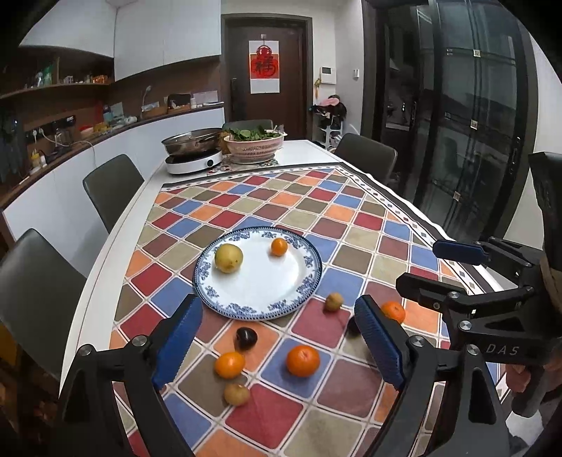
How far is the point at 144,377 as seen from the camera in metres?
0.053

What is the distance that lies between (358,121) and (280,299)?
6.733ft

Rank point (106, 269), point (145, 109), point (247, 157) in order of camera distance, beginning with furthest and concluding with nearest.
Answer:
point (145, 109)
point (247, 157)
point (106, 269)

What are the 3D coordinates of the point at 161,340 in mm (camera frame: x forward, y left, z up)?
(72, 48, -42)

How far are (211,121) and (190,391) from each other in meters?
1.986

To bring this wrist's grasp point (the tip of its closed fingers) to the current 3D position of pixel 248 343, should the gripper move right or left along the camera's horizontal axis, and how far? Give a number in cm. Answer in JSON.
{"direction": "left", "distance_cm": 3.7}

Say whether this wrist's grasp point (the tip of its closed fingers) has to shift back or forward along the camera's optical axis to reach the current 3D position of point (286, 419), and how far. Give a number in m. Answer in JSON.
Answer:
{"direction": "forward", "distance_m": 0.048}

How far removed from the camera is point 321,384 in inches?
8.32

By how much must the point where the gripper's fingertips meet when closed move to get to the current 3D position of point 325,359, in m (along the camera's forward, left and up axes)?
(0.108, -0.059, -0.117)

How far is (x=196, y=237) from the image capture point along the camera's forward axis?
1.469 ft

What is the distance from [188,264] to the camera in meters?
0.382

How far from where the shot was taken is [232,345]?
25.8 cm

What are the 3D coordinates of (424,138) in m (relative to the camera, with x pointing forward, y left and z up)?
(1.206, -1.086, 0.745)

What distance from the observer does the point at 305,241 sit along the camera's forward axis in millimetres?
407

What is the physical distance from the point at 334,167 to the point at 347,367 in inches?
29.30

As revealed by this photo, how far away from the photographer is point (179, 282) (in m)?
0.344

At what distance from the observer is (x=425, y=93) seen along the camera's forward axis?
102.6 cm

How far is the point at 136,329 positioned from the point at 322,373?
27.8cm

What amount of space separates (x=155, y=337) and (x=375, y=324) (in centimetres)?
9.7

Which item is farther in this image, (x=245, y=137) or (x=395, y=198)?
(x=245, y=137)

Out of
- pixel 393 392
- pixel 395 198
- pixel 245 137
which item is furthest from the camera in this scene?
pixel 245 137

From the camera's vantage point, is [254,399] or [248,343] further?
[248,343]

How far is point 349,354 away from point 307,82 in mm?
2492

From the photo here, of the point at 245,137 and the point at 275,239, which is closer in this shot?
the point at 275,239

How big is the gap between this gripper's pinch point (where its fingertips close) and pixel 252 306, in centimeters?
18.5

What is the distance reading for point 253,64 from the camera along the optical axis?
69.24 inches

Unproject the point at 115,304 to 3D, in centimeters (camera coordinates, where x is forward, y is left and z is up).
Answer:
(29.4, 29.3, -11.7)
